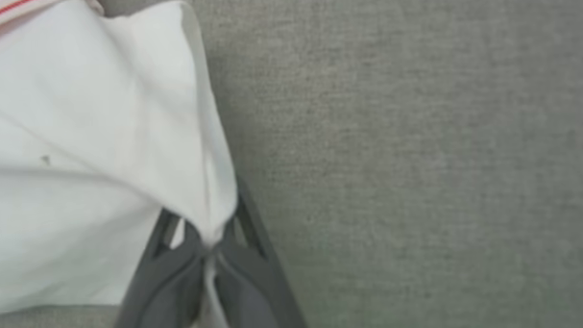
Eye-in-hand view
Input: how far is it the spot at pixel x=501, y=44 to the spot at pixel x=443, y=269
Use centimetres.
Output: roughly 6.8 cm
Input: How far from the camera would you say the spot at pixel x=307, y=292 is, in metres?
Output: Maybe 0.131 m.
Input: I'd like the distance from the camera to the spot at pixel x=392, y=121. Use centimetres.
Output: Looks like 14.3 cm.
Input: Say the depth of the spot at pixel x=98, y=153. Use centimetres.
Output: 10.9 cm.
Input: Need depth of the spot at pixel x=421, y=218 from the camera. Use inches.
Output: I'd say 5.3 in.
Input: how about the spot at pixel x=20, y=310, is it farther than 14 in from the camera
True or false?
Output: false
